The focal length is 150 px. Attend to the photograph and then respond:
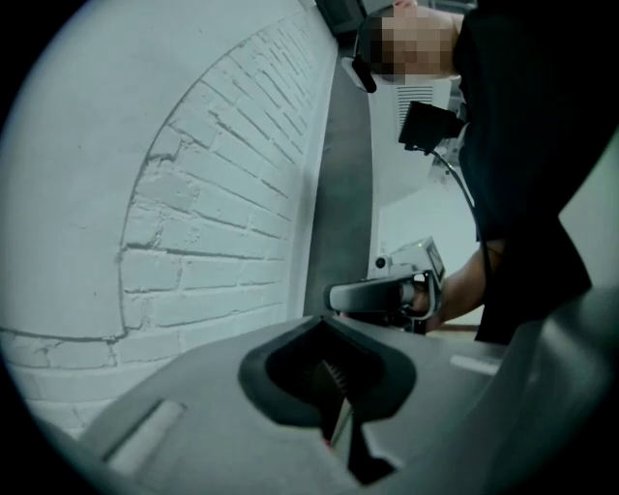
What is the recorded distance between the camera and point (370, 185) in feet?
1.40

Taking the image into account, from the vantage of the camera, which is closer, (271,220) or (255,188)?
(255,188)

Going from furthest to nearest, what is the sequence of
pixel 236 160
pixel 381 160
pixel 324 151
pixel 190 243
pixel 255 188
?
1. pixel 381 160
2. pixel 324 151
3. pixel 255 188
4. pixel 236 160
5. pixel 190 243

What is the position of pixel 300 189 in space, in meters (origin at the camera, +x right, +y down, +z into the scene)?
(-0.038, -0.190, 0.458)

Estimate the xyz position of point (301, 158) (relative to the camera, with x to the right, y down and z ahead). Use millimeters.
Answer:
(-36, -301, 450)

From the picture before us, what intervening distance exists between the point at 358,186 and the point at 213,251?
44.2 centimetres

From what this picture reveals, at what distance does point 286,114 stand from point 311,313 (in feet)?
2.12

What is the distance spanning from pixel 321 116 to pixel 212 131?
1.770 feet

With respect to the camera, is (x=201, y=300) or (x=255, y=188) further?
(x=255, y=188)

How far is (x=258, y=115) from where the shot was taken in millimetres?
276

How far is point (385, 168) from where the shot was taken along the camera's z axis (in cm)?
230.2

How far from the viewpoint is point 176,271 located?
0.591 feet

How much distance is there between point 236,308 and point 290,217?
0.29 meters

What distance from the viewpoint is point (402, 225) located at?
9.847 ft

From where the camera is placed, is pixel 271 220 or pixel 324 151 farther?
pixel 324 151

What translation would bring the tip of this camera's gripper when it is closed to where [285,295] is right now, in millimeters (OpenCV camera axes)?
(-90, 99, 330)

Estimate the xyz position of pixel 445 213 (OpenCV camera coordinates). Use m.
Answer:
(3.026, -0.765, 2.594)

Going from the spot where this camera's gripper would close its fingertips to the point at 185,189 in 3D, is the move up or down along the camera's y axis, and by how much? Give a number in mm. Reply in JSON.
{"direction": "up", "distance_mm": 144}

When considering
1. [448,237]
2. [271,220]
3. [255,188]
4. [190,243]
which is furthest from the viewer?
[448,237]

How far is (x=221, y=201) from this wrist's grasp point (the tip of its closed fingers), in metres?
0.26

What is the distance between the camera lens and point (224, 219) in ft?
0.83

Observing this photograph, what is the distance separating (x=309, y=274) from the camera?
0.48 metres

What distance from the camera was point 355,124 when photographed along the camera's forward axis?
47.6 centimetres

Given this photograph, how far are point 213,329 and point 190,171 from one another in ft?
0.96

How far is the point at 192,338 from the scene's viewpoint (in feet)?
0.65

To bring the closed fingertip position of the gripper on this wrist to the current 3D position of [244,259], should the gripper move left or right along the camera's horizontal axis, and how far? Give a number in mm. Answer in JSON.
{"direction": "left", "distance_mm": 156}

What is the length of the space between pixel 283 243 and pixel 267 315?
21.2 centimetres
